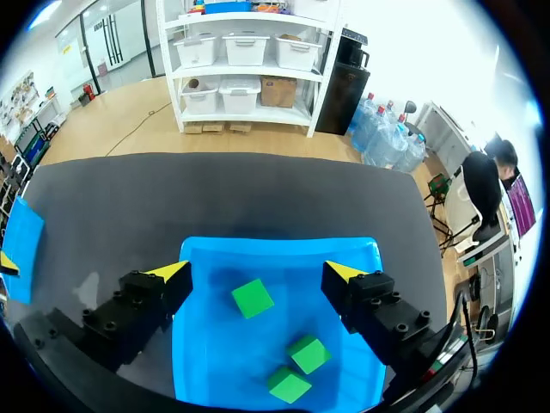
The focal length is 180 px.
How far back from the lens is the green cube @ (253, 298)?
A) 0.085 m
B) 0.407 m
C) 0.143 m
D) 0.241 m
C)
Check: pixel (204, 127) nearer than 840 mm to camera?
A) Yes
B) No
B)
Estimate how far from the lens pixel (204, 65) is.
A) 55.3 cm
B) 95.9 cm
B)
